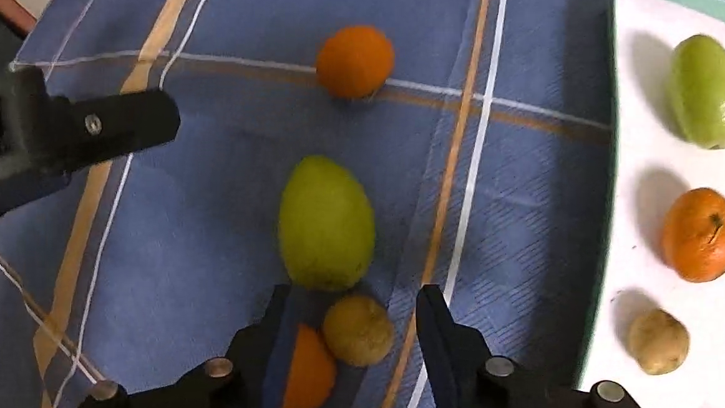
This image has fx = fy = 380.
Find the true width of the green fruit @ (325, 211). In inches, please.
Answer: My estimate is 1.4 in.
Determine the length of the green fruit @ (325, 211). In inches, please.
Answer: 2.0 in end to end.
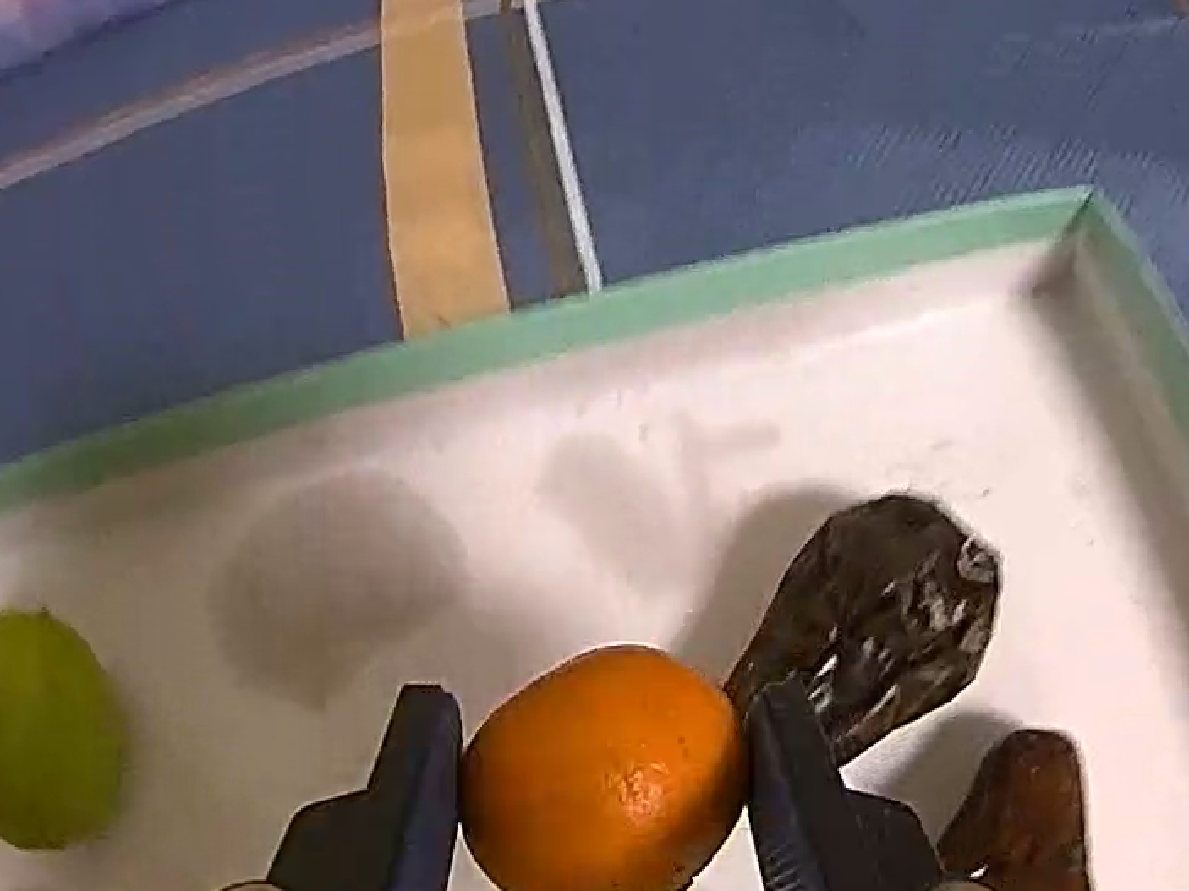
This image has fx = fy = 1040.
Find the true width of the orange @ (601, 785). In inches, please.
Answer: My estimate is 1.3 in.
